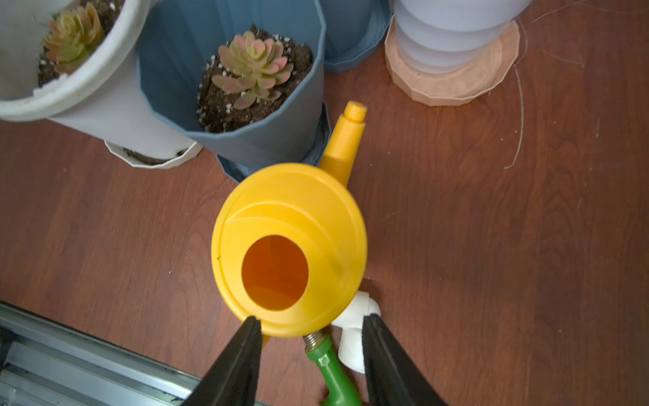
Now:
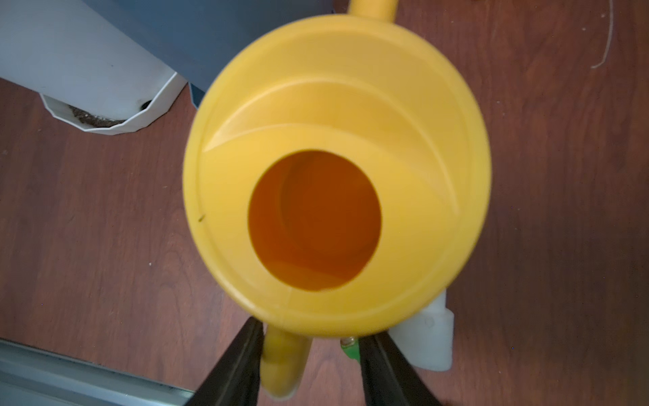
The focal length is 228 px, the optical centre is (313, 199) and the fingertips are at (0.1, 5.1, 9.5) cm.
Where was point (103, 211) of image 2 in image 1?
[137, 227]
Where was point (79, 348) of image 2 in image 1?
[107, 331]
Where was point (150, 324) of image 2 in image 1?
[164, 319]
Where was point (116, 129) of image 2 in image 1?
[156, 167]
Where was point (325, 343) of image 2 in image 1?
[295, 348]
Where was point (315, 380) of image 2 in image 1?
[285, 376]
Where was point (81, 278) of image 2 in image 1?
[115, 276]
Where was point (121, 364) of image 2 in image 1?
[139, 348]
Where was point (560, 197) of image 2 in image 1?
[473, 259]
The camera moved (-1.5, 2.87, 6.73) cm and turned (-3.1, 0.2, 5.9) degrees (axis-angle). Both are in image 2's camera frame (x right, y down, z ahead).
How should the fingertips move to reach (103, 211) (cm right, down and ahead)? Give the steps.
Match in image 1: (137, 227)
Lens distortion: small
Corrected for the turn = (137, 227) rotated by (3.1, -0.2, -5.9) degrees = (140, 232)
Shift in x = 140 - 103 = 37 px
Pixels from centre = 140 - 313 = -173 px
Depth = (focal length * move right - pixels from centre * move ahead) / shift = (228 * (-1.5) - (-173) * 6.73) / 37 = (-342 - (-1164.29)) / 37 = 822.29 / 37 = 22.2 cm
Right of the camera = (x - centre x) * depth / focal length = (103 - 313) * 22.2 / 228 = -20.4 cm
Down from the camera = (y - centre y) * depth / focal length = (211 - 199) * 22.2 / 228 = 1.2 cm
From the fingertips = (right, down, depth) - fingertips = (-20.4, 1.2, 22.2) - (0.1, 5.1, 9.5) = (-20.5, -3.9, 12.7) cm
Between the fingers? no
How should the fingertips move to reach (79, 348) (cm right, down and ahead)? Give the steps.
Match in image 1: (107, 331)
Lens distortion: small
Corrected for the turn = (107, 331) rotated by (3.1, -0.2, -5.9) degrees = (126, 335)
Shift in x = 126 - 79 = 47 px
Pixels from centre = 126 - 313 = -187 px
Depth = (focal length * move right - pixels from centre * move ahead) / shift = (228 * (-1.5) - (-187) * 6.73) / 47 = (-342 - (-1258.51)) / 47 = 916.51 / 47 = 19.5 cm
Right of the camera ≈ -20.1 cm
Down from the camera ≈ 11.9 cm
From the fingertips = (right, down, depth) - fingertips = (-20.1, 11.9, 19.5) - (0.1, 5.1, 9.5) = (-20.2, 6.8, 10.0) cm
Between the fingers? no
